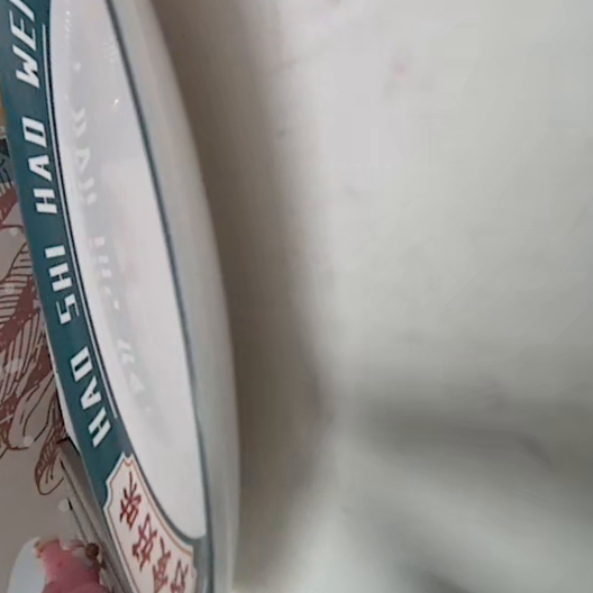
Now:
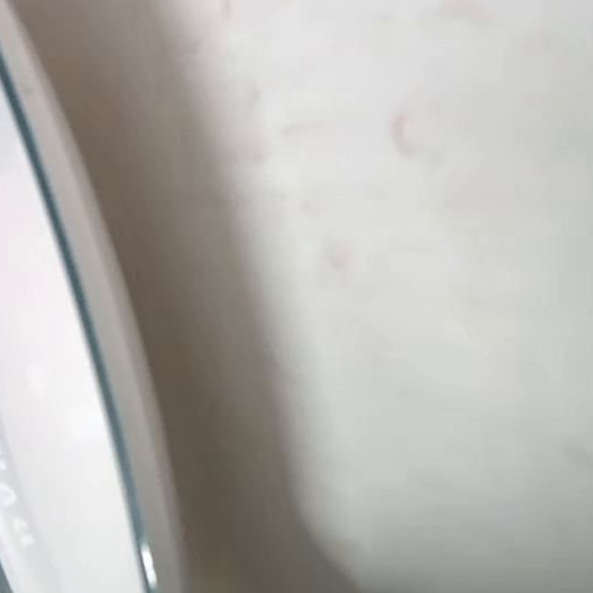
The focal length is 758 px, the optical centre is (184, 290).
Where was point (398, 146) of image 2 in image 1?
out of view
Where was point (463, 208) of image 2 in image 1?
out of view
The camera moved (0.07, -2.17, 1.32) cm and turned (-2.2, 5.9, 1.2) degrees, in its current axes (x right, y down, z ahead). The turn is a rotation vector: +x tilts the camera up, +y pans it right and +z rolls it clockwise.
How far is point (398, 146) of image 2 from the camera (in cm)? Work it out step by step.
Match in image 1: out of view, so can't triangulate
Estimated depth ≈ 5.1 cm
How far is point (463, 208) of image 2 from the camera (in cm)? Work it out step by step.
Match in image 1: out of view, so can't triangulate
Estimated depth ≈ 4.8 cm
